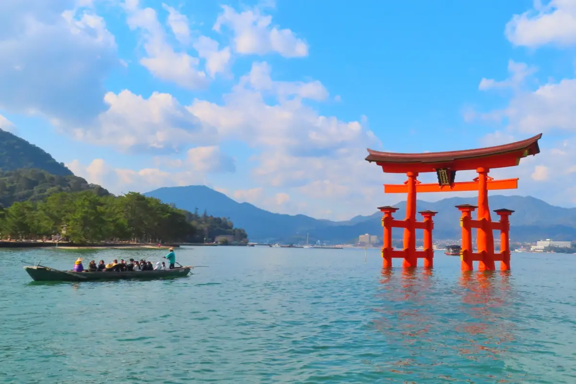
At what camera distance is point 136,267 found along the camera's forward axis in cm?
2920

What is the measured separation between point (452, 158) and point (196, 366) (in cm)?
2980

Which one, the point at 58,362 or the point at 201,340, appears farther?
the point at 201,340

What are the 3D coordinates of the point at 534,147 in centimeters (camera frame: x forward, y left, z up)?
(3123, -1771, 317)

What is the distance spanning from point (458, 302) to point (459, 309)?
2245 millimetres

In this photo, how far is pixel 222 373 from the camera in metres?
9.52

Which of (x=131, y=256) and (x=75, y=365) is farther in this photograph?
(x=131, y=256)

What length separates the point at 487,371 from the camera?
393 inches

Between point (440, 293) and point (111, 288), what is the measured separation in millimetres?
17701

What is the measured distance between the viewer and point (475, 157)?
33.8 metres

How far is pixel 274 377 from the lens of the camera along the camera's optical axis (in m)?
9.28

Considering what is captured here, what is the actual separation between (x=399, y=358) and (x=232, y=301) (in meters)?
11.0

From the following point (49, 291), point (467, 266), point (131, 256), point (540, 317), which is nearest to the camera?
point (540, 317)

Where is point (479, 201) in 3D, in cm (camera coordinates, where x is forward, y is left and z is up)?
(3444, -1513, -72)

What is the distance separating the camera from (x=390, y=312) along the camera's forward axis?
1703cm

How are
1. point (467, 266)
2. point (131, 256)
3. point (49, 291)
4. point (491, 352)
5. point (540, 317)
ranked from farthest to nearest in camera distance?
point (131, 256)
point (467, 266)
point (49, 291)
point (540, 317)
point (491, 352)

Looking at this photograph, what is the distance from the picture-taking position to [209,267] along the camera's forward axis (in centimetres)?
4553

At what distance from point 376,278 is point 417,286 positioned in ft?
23.8

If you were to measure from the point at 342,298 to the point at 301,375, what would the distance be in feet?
40.1

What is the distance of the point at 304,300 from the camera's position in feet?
67.8

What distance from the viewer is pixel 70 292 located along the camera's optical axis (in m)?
21.6

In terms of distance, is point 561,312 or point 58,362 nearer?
point 58,362

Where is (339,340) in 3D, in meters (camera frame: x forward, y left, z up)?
(12.43, -1.46, -4.25)
